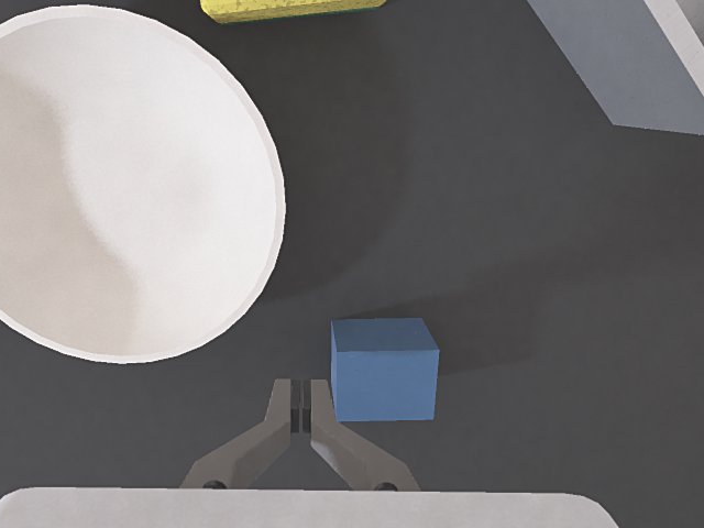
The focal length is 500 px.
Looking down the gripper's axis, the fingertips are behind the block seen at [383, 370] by 0.019 meters.
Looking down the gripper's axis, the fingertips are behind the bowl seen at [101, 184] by 0.040 meters.
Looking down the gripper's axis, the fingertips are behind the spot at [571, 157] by 0.047 meters.
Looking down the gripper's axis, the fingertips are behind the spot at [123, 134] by 0.040 meters.
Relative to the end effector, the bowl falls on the left.
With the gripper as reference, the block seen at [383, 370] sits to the right.
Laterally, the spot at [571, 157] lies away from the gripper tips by 0.099 meters to the right.
